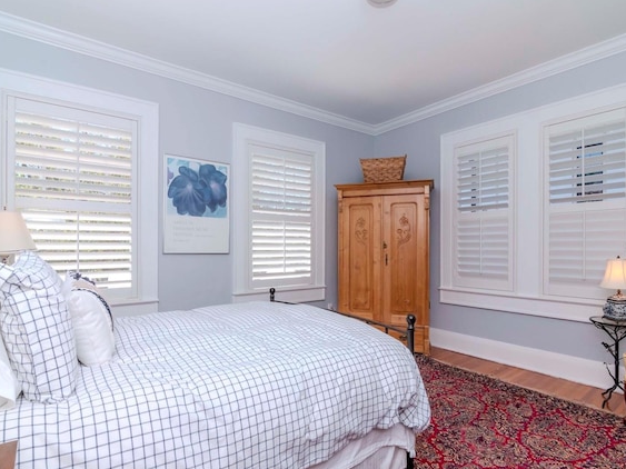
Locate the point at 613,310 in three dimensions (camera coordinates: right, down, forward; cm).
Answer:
(230, 59, 273)

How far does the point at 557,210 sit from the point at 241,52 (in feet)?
10.3

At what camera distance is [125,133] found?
3.10 m

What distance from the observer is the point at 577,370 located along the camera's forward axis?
3111 millimetres

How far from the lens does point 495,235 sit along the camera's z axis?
371 centimetres

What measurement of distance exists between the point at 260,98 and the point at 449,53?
1900 mm

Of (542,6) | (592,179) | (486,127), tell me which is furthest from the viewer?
(486,127)

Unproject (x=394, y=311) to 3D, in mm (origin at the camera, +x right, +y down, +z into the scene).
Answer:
(896, 858, 3919)

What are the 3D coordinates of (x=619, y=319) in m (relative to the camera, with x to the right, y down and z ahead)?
(2.32, 0.65, 2.69)

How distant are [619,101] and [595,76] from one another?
317 mm

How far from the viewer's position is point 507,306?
3592 millimetres

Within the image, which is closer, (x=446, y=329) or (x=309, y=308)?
(x=309, y=308)

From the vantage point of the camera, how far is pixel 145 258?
3142 mm

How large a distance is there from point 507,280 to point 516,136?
144cm

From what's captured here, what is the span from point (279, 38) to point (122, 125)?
1.51 meters

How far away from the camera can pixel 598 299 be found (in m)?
3.03

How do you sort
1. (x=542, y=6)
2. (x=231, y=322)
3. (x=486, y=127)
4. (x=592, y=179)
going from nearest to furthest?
(x=231, y=322), (x=542, y=6), (x=592, y=179), (x=486, y=127)

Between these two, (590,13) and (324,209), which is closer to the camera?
(590,13)

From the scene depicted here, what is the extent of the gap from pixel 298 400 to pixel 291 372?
10 cm

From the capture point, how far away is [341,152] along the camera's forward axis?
15.3ft

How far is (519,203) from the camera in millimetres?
3528

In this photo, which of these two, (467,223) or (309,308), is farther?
(467,223)

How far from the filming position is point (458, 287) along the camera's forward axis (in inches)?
158
